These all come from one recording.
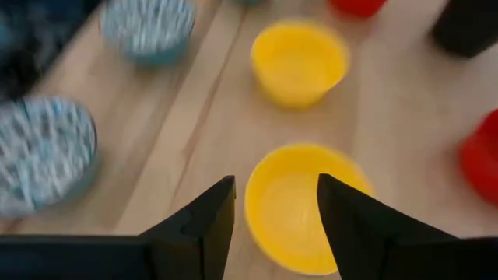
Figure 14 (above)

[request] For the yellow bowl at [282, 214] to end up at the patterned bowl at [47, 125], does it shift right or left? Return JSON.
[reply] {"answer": "left"}
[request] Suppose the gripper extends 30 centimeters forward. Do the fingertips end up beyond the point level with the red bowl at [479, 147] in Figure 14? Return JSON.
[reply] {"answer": true}
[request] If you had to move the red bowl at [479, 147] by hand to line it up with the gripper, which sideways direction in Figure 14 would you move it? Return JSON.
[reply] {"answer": "left"}
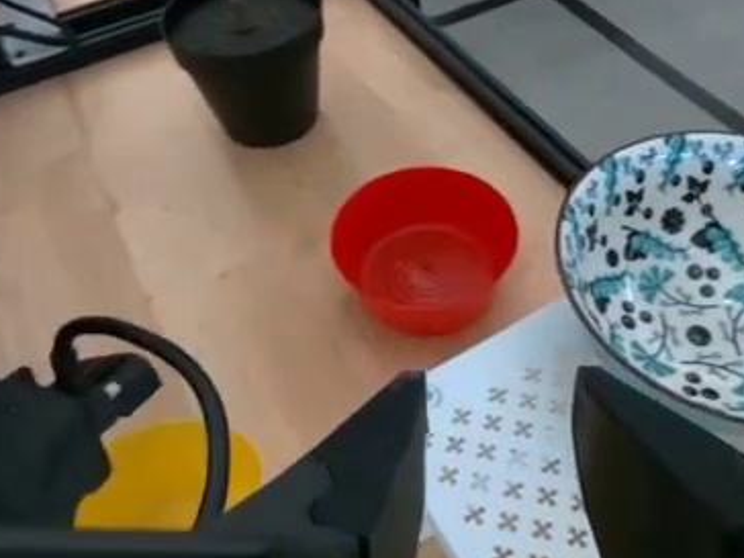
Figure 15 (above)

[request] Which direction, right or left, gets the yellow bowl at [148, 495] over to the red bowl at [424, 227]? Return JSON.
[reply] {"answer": "right"}
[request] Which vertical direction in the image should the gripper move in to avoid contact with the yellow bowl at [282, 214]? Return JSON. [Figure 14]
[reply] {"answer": "up"}
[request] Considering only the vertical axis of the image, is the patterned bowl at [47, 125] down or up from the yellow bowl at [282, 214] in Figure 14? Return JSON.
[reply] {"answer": "up"}
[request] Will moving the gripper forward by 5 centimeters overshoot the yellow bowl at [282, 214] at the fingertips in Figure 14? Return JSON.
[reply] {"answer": false}
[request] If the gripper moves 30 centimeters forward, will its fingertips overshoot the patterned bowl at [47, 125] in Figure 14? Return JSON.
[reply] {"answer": true}
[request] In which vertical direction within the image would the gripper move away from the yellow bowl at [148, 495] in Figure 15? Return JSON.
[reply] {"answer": "up"}
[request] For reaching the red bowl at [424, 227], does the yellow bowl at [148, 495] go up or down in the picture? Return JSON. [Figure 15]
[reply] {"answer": "up"}
